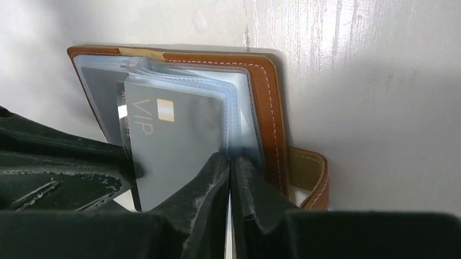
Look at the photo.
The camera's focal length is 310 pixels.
Q: How far left or right of the fingertips is the brown card holder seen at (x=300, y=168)? Reply in plain English.
A: Maybe 30 millimetres to the right.
Q: Moving forward 26 millimetres along where it's aimed, does the hand stay short of the plain grey card seen at (x=176, y=126)? Yes or no?
A: No.
Q: Give the lateral move that would center the gripper on the plain grey card seen at (x=176, y=126). Reply in plain English.
A: 27 millimetres to the left.
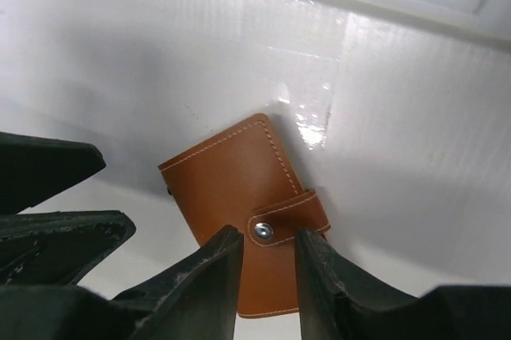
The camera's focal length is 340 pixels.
Q: How far left or right of the fingertips is the brown card holder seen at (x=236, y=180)? Reply in plain English.
A: Maybe 17 millimetres to the left.
Q: Moving forward 10 millimetres along where it's aimed, does the hand stay short of the brown card holder? Yes or no?
A: Yes.
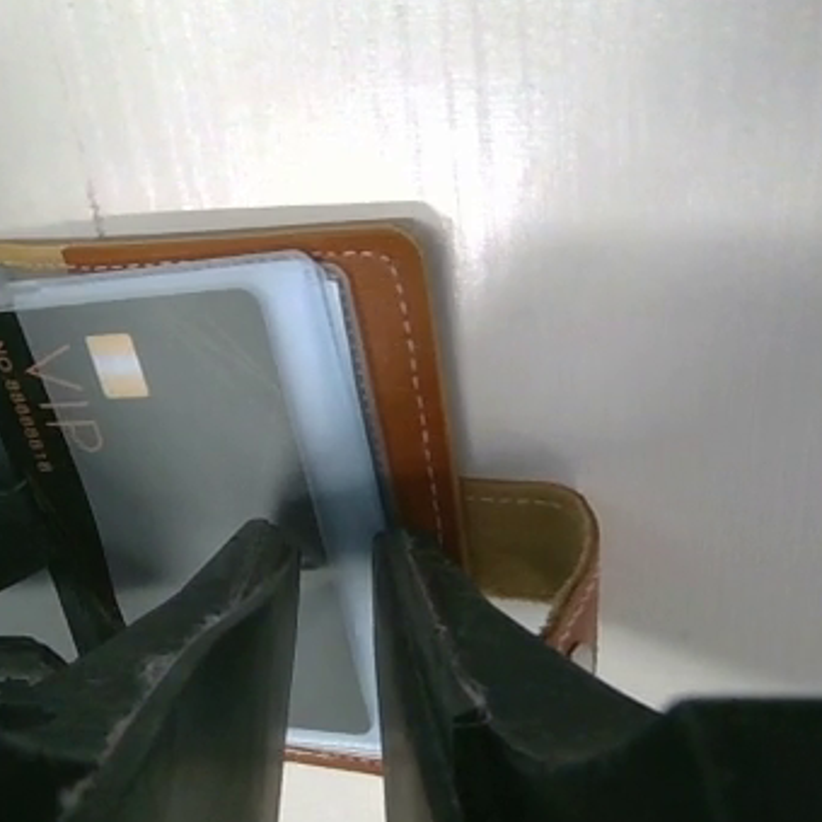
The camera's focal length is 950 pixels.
Q: How far left or right of the fingertips is the brown card holder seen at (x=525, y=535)? Reply in plain English.
A: Maybe 29 millimetres to the right.
